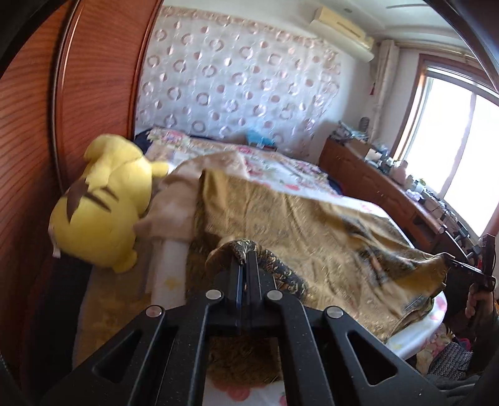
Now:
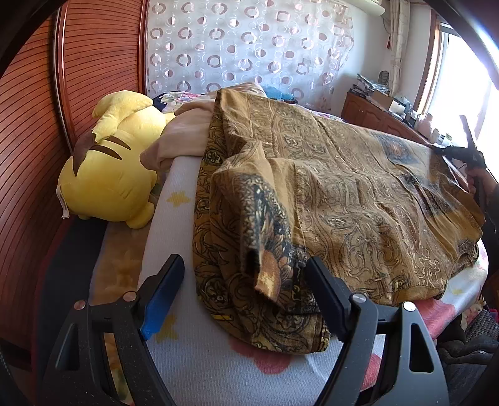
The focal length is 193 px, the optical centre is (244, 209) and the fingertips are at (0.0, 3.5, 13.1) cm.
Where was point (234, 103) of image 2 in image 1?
[216, 189]
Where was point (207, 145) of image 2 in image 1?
[192, 234]
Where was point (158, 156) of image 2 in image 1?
[151, 234]
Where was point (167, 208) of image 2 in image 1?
[164, 290]
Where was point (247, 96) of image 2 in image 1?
[228, 177]
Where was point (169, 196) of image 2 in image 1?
[165, 280]
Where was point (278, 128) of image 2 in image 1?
[250, 215]
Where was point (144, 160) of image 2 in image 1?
[138, 231]
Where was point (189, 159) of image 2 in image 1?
[177, 244]
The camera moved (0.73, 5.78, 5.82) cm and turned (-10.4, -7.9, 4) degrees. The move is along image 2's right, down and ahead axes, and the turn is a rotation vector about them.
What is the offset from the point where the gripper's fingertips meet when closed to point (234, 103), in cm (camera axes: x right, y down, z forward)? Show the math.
In image 1: (216, 189)
Lens distortion: too large to triangulate
Estimated depth ≈ 22.5 cm
Right of the camera ≈ -1.3 cm
Down from the camera ≈ -13.9 cm
From the fingertips = (right, down, depth) − fingertips = (-1.3, -13.9, 22.5) − (0.0, 3.5, 13.1) = (-1.3, -17.4, 9.4) cm
Is that point where the fingertips would close? no
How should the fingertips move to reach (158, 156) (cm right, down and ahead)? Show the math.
In image 1: (151, 234)
Lens distortion: too large to triangulate
Estimated depth ≈ 20.2 cm
Right of the camera ≈ -10.0 cm
Down from the camera ≈ -6.2 cm
From the fingertips = (right, down, depth) − fingertips = (-10.0, -6.2, 20.2) − (0.0, 3.5, 13.1) = (-10.0, -9.7, 7.1) cm
Is that point where the fingertips would close? no
